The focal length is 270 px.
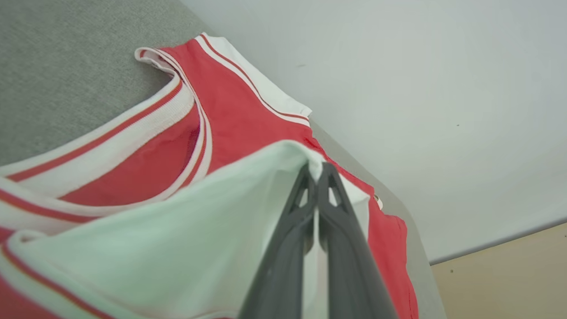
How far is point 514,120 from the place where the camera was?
2.132 ft

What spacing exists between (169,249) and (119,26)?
0.600ft

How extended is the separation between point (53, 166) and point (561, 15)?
81.1cm

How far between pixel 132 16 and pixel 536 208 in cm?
130.1

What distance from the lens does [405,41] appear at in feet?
1.68

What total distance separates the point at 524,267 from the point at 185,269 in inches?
52.17

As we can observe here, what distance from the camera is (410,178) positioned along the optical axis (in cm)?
78.8

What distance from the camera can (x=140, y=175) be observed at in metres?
0.17

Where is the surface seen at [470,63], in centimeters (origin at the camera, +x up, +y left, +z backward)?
(21.1, -40.7, -54.3)

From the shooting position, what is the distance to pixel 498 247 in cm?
106.0

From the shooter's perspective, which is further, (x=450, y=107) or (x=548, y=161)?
(x=548, y=161)

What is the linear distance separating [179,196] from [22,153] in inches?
2.94

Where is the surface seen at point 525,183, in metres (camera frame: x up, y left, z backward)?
(-0.080, -0.822, -0.817)

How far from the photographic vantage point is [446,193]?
850 mm

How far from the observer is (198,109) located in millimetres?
238

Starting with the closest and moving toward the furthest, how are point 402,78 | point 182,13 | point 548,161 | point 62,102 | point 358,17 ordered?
point 62,102, point 182,13, point 358,17, point 402,78, point 548,161

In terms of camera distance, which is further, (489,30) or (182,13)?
(489,30)

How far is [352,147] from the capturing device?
697 mm

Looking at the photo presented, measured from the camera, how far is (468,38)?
50.7 cm

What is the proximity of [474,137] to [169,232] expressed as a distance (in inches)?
31.26

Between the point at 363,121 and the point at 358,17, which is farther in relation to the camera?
the point at 363,121

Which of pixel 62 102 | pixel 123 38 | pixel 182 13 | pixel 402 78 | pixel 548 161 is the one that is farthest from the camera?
pixel 548 161

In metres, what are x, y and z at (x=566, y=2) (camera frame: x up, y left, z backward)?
(0.314, -0.558, -0.455)
